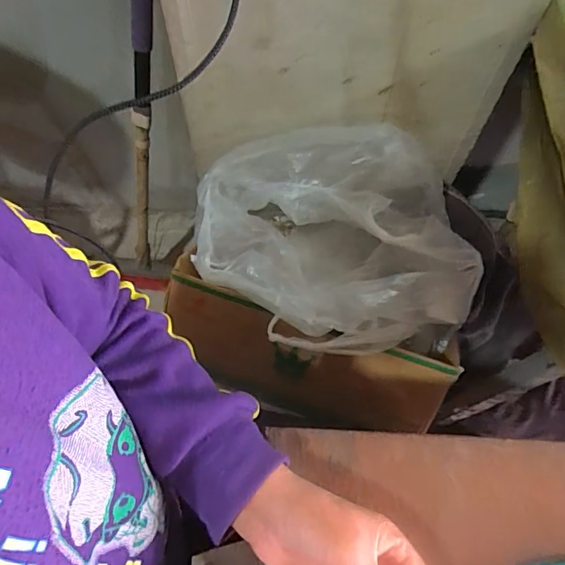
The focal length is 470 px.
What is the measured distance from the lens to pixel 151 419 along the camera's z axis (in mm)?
315

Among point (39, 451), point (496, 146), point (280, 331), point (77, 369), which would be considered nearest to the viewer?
point (39, 451)

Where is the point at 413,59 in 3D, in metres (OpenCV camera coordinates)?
(0.174, -0.296, 0.629)

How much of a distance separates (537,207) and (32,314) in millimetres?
600

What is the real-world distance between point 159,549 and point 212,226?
0.460 metres

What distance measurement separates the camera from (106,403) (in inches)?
11.15

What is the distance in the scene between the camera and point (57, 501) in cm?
22.7

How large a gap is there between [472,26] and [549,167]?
202 millimetres

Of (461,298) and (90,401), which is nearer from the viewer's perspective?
(90,401)

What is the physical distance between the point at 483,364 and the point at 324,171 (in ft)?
1.537

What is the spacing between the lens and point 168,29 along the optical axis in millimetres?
559

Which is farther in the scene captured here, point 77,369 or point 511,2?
point 511,2

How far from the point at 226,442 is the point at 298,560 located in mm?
86

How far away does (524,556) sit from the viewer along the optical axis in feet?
1.122

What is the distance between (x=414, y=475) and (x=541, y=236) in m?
0.385

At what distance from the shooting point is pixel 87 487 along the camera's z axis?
247 millimetres

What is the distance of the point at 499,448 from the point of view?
0.369 metres

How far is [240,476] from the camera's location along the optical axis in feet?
1.009

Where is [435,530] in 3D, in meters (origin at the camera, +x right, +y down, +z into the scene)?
(0.111, 0.180, 0.342)

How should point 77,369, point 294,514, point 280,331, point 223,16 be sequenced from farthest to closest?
point 280,331, point 223,16, point 294,514, point 77,369

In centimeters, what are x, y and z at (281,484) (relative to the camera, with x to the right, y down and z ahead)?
(-0.1, 13.1, 30.6)

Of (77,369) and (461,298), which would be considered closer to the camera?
(77,369)

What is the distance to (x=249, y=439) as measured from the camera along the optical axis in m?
0.335
